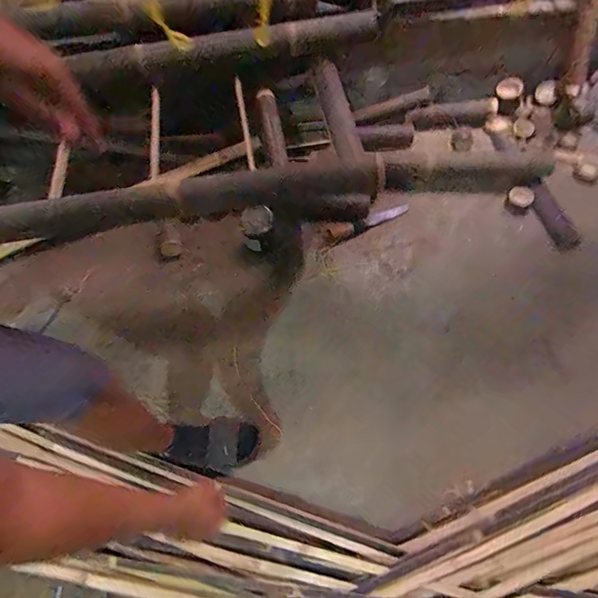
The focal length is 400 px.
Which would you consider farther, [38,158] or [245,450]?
[38,158]

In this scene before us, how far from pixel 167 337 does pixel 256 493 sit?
1.737ft

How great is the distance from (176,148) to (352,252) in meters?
0.676

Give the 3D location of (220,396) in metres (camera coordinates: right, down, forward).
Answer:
(-0.219, 0.272, 1.125)

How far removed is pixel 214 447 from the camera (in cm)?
104.8

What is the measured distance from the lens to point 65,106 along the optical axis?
1.123m

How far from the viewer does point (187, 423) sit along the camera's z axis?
1079 mm

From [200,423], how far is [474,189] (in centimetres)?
119.3

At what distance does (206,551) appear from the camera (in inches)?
34.86

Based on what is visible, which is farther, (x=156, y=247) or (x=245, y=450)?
(x=156, y=247)

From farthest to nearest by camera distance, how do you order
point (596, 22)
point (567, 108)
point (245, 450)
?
point (567, 108) → point (596, 22) → point (245, 450)

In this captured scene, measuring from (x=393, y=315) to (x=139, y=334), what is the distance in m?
0.790

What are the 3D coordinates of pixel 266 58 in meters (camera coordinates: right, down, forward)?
(-0.093, -0.692, 1.156)

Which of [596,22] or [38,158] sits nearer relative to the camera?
[38,158]

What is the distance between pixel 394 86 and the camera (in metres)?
1.481

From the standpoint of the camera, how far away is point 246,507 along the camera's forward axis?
0.939 metres

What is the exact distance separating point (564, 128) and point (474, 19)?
0.534 metres

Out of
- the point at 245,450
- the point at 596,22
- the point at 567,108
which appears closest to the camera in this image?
the point at 245,450

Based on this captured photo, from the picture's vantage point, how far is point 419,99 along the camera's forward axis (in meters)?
1.552

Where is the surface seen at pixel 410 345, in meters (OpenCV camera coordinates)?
(0.352, 0.147, 1.271)

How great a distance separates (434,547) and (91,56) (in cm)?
148.8

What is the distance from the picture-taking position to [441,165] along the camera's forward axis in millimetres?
1473

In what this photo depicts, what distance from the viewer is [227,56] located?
120.7 centimetres
